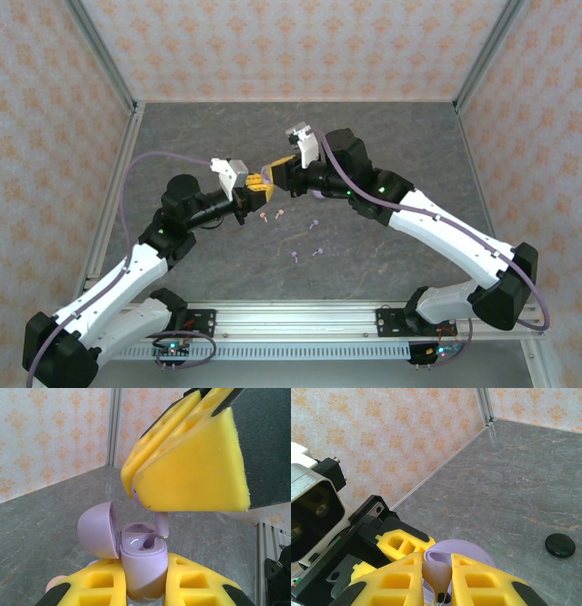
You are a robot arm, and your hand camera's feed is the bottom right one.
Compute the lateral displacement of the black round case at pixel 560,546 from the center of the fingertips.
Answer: Right 23.5 centimetres
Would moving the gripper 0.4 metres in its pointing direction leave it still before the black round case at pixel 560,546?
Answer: No
